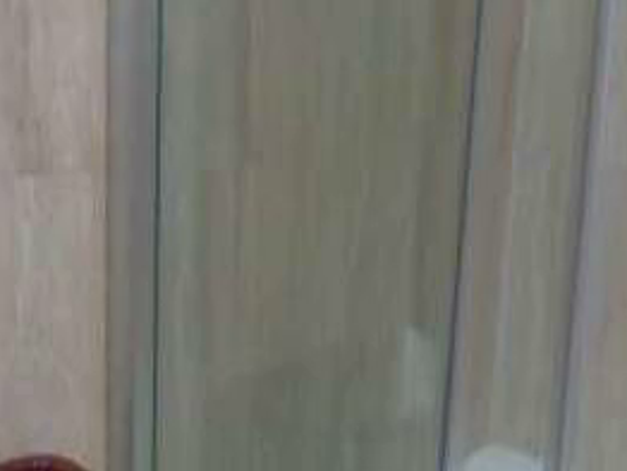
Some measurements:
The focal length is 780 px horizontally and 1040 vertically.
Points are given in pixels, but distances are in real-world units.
(1) Between the spot at pixel 482,347 and the spot at pixel 355,1, how far is it?
Solution: About 24.5 centimeters
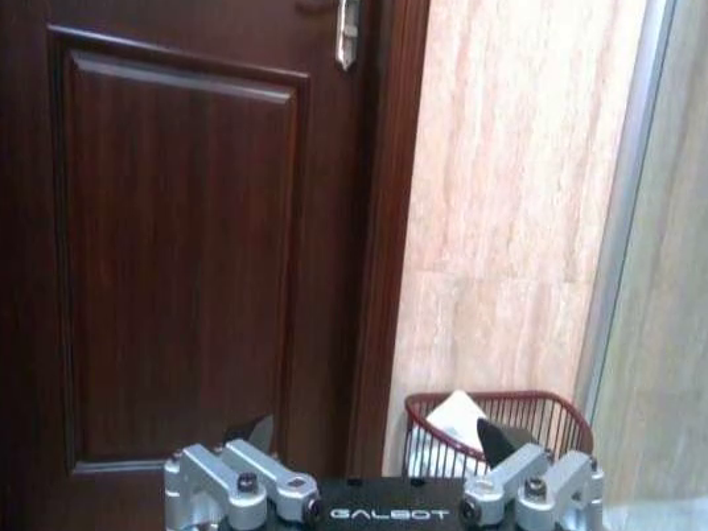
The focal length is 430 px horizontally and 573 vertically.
(2) Between the spot at pixel 156,144 and the spot at pixel 254,354, how far is it?
Solution: About 37.8 centimeters
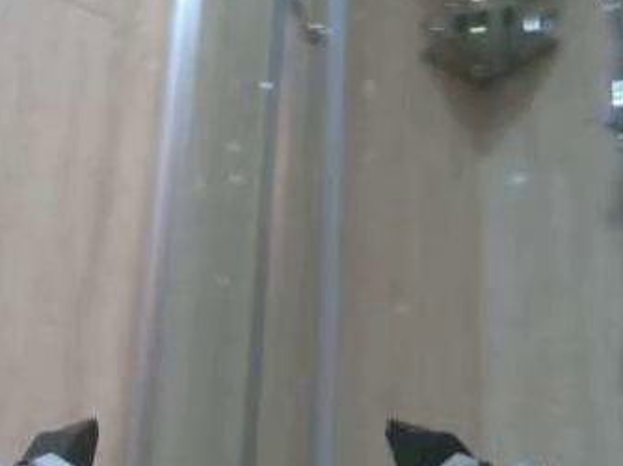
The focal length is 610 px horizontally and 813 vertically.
(3) Between the spot at pixel 103,28 and the spot at pixel 436,49, how far is it?
Solution: About 87.6 centimeters
